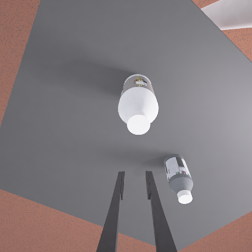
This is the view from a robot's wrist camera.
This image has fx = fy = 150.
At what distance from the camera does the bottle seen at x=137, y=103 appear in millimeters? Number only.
219
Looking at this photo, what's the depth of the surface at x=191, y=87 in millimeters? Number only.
339
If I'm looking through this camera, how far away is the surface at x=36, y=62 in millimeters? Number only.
335
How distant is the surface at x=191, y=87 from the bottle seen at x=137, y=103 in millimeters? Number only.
186
